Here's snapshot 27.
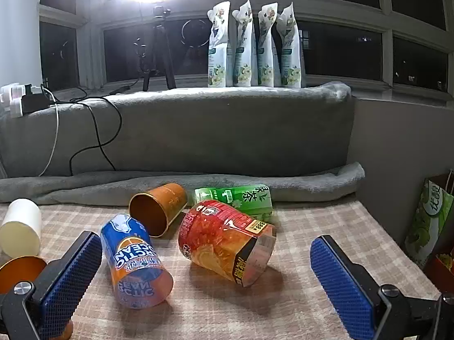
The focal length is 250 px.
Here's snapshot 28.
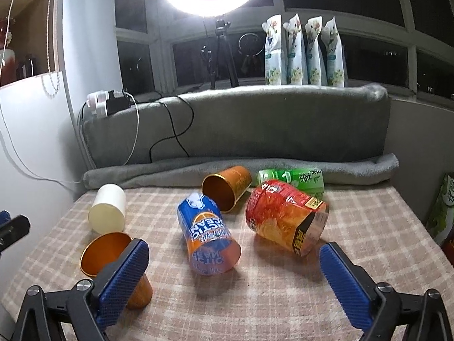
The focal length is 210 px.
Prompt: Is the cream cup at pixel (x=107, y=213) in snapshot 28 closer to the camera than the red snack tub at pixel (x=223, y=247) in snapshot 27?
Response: no

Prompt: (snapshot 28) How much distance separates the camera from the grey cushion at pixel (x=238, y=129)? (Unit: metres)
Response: 0.442

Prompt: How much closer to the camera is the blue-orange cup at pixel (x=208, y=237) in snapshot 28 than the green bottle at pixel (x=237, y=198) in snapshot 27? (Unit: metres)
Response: 0.136

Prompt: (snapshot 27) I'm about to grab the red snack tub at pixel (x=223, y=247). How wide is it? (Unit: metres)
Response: 0.075

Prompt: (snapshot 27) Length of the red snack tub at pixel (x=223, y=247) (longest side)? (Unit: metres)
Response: 0.109

